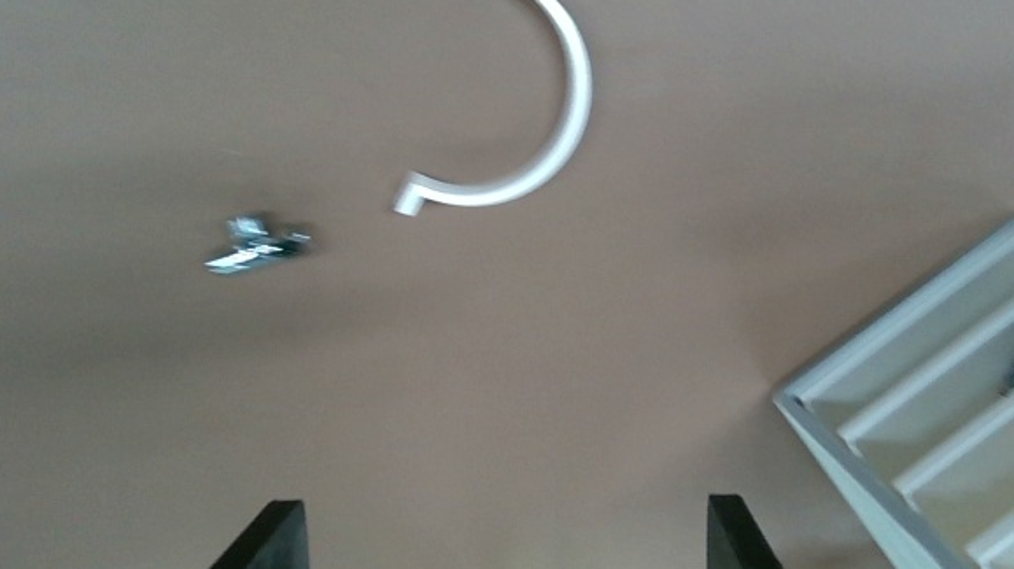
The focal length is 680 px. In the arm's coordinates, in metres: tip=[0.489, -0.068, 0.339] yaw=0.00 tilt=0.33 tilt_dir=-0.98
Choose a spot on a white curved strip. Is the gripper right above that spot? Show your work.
White curved strip: pixel (421, 188)
Spot straight below the gripper: (446, 175)
Gap right in the picture: about -0.018 m
Gap up in the picture: about -0.003 m
Picture right, in the arm's axes = (cos(yaw), sin(yaw)) = (cos(0.00), sin(0.00)) = (1.000, 0.000)
Picture up, in the arm's axes = (-sin(yaw), cos(yaw)) = (0.000, 1.000)
Move = gap right * picture right + gap up * picture up = -0.018 * (1.000, 0.000) + (-0.003) * (0.000, 1.000) = (-0.018, -0.003) m
Target = tip + move = (0.489, -0.068) + (-0.018, -0.003) = (0.471, -0.071) m
Length of the move = sqrt((-0.018)^2 + (-0.003)^2) = 0.018 m
Lined up (within 0.02 m)? 0.018 < 0.02, so yes
